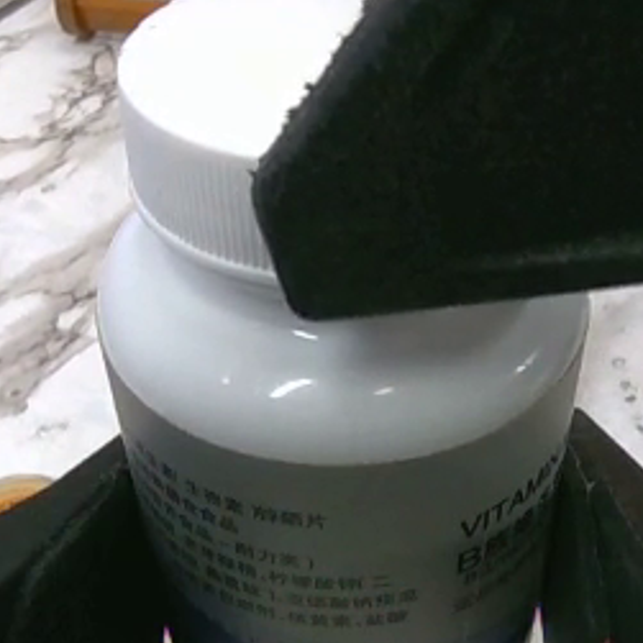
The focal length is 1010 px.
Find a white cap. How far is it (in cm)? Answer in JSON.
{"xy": [213, 75], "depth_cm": 8.2}
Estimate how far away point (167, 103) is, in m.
0.08
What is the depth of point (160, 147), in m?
0.08
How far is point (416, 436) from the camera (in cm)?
8.6
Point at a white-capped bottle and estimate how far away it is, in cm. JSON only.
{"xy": [344, 475], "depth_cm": 8.7}
